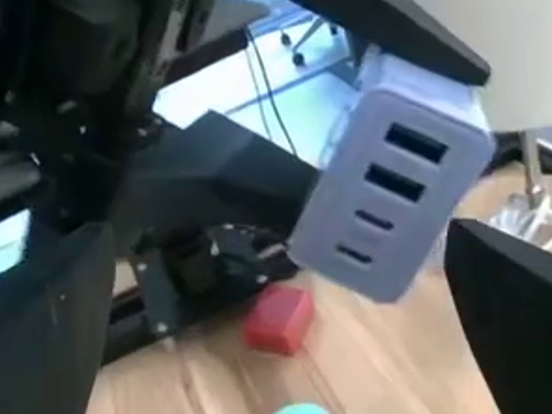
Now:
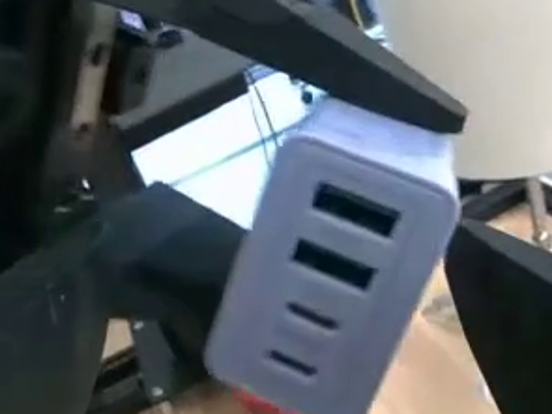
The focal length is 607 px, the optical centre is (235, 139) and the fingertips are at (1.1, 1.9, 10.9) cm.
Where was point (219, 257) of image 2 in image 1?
[283, 175]
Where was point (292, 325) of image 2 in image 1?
[358, 226]
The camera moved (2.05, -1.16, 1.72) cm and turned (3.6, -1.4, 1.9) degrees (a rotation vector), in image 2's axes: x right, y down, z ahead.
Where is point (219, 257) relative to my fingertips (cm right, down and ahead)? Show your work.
Same point in image 1: (283, 175)
Lens distortion: small
Without the rotation = (283, 175) rotated by (-3.6, 1.4, -1.9) degrees = (300, 212)
Shift in x = 300 - 219 = 81 px
Pixels from centre = 300 - 235 = 65 px
Depth = (focal length * move right - pixels from centre * move ahead) / shift = (607 * 2.05 - 65 * 1.72) / 81 = (1244.35 - 111.8) / 81 = 1132.55 / 81 = 14.0 cm
Right of the camera = (x - centre x) * depth / focal length = (219 - 235) * 14.0 / 607 = -0.4 cm
Down from the camera = (y - centre y) * depth / focal length = (257 - 139) * 14.0 / 607 = 2.7 cm
From the fingertips = (right, down, depth) - fingertips = (-0.4, 2.7, 14.0) - (1.1, 1.9, 10.9) = (-1.5, 0.8, 3.1) cm
Between the fingers? no
